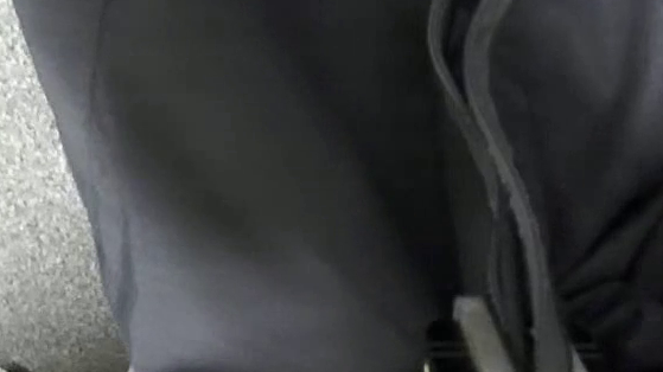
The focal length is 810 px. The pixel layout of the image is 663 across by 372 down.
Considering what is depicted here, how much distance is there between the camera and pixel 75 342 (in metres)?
2.170

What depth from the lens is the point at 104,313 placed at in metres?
2.039

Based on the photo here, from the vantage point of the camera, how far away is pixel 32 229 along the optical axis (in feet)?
6.111

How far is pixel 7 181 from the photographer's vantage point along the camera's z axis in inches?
69.26

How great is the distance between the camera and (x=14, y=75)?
5.061ft

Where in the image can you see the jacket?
(286, 123)

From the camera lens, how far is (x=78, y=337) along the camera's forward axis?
2.145 m

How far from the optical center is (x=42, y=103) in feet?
5.189

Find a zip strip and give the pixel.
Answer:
(505, 149)
